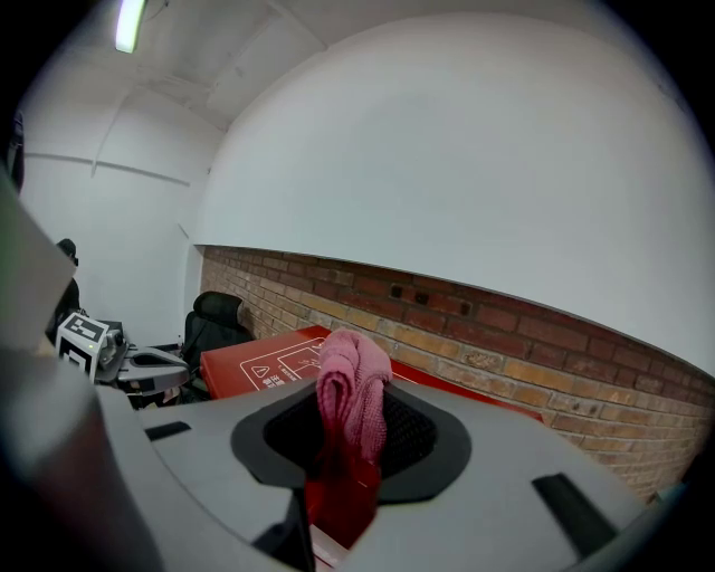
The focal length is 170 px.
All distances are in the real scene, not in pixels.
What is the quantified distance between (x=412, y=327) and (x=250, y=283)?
36.27 inches

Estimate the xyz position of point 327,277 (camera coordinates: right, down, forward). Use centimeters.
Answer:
(-10.6, -5.5, 62.2)

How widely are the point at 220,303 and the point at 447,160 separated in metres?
1.17

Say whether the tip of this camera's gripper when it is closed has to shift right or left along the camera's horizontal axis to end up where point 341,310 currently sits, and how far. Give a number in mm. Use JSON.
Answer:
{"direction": "left", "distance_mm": 46}

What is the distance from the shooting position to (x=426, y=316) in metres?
0.45

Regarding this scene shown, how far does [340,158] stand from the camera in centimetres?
43.7

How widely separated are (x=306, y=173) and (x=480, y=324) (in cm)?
71.0

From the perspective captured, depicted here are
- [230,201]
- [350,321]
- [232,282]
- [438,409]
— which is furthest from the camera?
[232,282]

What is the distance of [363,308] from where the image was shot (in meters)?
0.55

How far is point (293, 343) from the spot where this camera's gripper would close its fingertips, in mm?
142

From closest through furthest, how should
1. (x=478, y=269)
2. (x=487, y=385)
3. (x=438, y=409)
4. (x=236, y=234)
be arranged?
(x=438, y=409) → (x=478, y=269) → (x=487, y=385) → (x=236, y=234)

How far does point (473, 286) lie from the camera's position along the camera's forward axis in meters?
0.29

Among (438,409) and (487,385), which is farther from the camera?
(487,385)

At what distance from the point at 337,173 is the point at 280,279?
1.739 feet

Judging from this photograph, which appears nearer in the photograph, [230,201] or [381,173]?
[381,173]

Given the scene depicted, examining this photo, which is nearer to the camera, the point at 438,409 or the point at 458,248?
the point at 438,409

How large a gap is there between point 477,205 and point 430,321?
12.18 inches

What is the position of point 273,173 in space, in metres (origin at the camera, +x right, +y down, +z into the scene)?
(-0.364, -0.522, 0.610)

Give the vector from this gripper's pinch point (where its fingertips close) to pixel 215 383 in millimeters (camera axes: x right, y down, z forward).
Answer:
(-123, 31, 11)

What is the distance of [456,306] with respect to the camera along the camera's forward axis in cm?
41.3

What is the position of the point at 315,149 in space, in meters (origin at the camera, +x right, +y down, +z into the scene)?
(-0.145, -0.511, 0.488)

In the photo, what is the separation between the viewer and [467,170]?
0.913ft

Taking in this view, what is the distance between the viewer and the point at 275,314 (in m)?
0.78

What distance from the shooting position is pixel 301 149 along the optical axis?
52.6cm

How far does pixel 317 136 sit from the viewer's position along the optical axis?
1.599 feet

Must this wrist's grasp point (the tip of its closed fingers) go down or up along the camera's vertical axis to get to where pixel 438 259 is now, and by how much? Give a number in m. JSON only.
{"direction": "up", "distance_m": 0.119}

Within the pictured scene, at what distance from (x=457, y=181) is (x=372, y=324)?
0.45 metres
